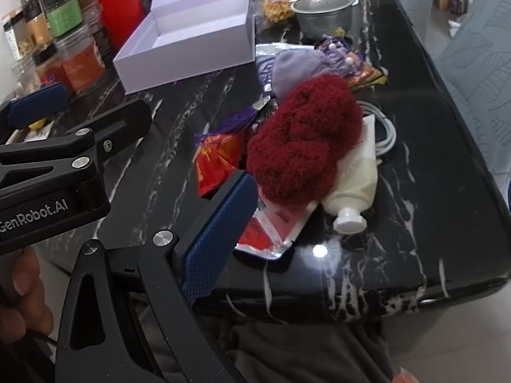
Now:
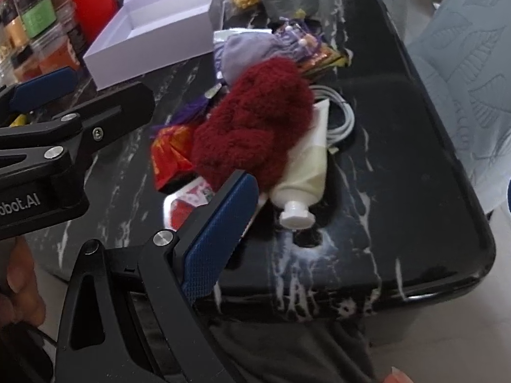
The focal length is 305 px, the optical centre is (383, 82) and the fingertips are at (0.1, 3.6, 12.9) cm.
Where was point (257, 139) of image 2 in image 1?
[315, 151]
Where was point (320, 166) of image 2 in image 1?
[371, 177]
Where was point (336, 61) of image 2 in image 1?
[377, 79]
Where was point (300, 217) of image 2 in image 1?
[355, 222]
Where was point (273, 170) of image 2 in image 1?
[327, 180]
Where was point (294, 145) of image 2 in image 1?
[344, 157]
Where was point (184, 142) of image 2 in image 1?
[231, 151]
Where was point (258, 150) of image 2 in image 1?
[317, 160]
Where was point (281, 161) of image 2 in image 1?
[333, 171]
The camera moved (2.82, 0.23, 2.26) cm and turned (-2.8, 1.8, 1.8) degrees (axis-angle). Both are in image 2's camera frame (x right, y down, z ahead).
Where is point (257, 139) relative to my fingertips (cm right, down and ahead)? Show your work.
Same point in image 1: (315, 151)
Lens distortion: too large to triangulate
Depth by eye ~ 17.7 cm
Right of the camera ~ -7.9 cm
Down from the camera ~ 3.6 cm
Offset = (right, down, depth) - fingertips = (-7.9, 3.6, 17.7) - (0.1, 3.6, 12.9) = (-8.0, 0.0, 4.8) cm
Would closing now pinch that exact spot? no
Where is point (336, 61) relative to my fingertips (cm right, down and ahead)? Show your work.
Same point in image 1: (377, 79)
Lens distortion: small
Corrected for the turn = (377, 79) rotated by (2.8, -1.8, -1.8) degrees = (367, 64)
Disparity in x = 367 - 336 = 31 px
Pixels from centre = 367 - 383 = -16 px
Depth = (focal length * move right - pixels from centre * move ahead) / disparity = (305 * 2.82 - (-16) * 2.26) / 31 = (860.1 - (-36.16)) / 31 = 896.26 / 31 = 28.9 cm
Right of the camera = (x - centre x) * depth / focal length = (336 - 383) * 28.9 / 305 = -4.5 cm
Down from the camera = (y - centre y) * depth / focal length = (61 - 82) * 28.9 / 305 = -2.0 cm
Offset = (right, down, depth) - fingertips = (-4.5, -2.0, 28.9) - (0.1, 3.6, 12.9) = (-4.6, -5.6, 16.0) cm
Would closing now pinch that exact spot? no
